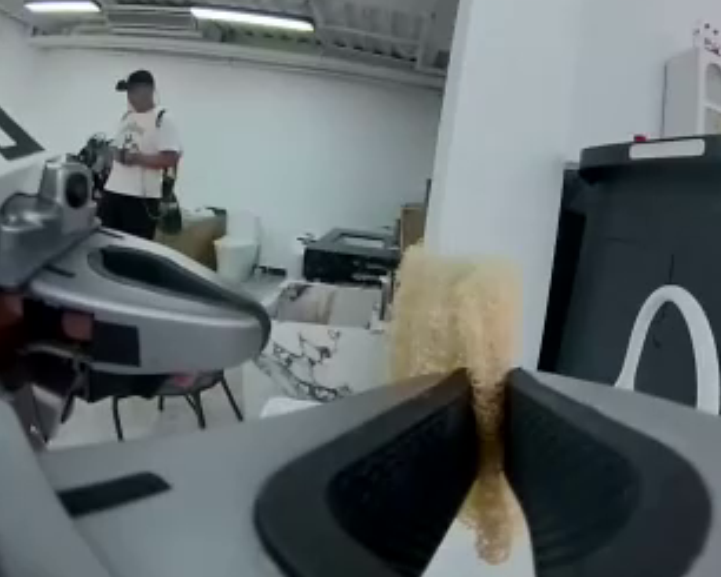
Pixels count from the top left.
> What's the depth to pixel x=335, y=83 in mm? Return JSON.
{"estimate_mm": 4015}
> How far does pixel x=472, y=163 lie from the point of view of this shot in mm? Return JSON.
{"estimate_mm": 596}
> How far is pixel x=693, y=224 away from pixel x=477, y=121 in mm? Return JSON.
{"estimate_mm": 420}
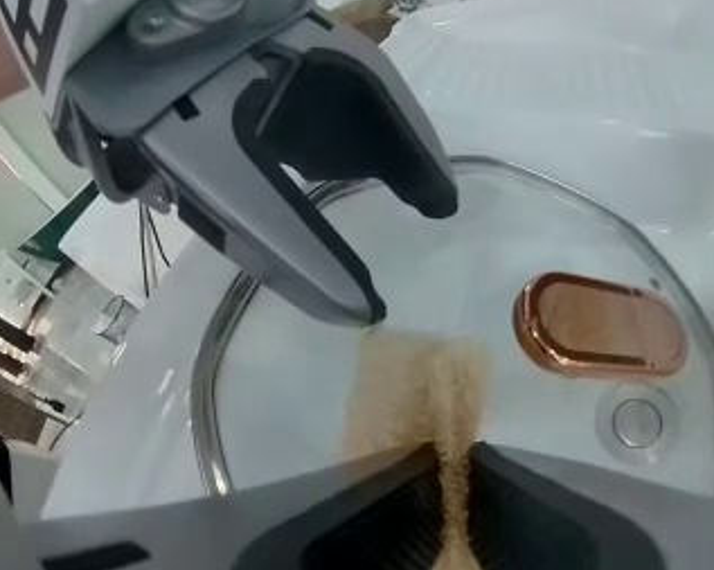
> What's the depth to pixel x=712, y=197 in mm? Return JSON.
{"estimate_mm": 171}
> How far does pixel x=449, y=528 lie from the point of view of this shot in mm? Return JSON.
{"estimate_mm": 97}
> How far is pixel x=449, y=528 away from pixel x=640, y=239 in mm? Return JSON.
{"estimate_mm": 276}
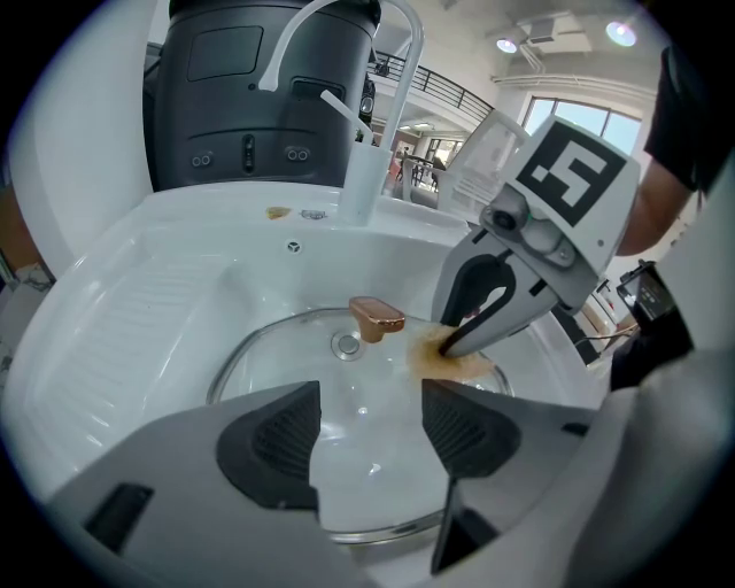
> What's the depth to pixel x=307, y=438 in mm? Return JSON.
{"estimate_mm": 68}
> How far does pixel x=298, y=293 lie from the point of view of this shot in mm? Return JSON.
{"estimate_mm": 297}
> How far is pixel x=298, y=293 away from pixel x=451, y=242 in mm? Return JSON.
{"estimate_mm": 305}
